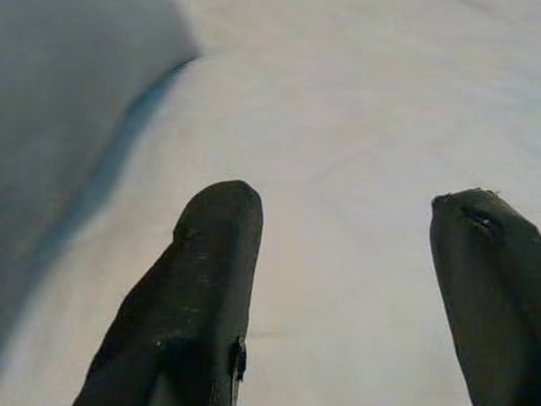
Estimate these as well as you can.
From where the picture was taken, the surface at x=339, y=45 is about 54.4 centimetres away.
Measured point to point, the surface at x=209, y=247 and the surface at x=155, y=97 are 43.4 centimetres apart.
The surface at x=188, y=55 is at a depth of 53.1 centimetres.
Measured from the camera, the surface at x=104, y=299 is 32.3 centimetres away.
